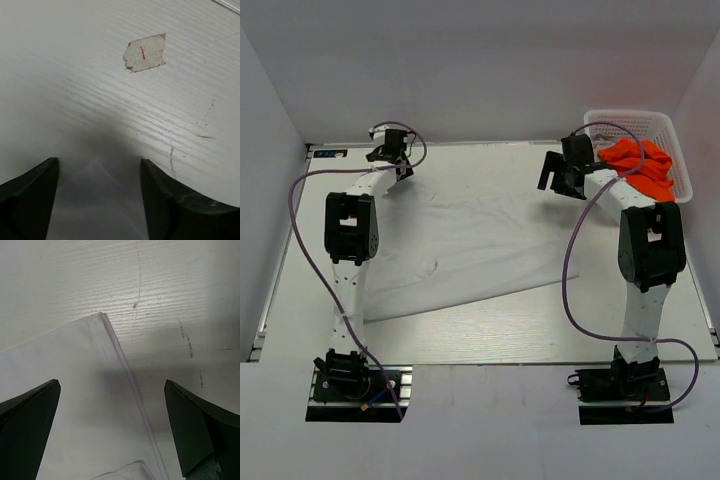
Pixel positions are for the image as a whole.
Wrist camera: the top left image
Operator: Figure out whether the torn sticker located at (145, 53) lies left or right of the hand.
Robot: right
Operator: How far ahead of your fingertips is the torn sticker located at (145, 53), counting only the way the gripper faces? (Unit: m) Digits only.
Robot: 0.055
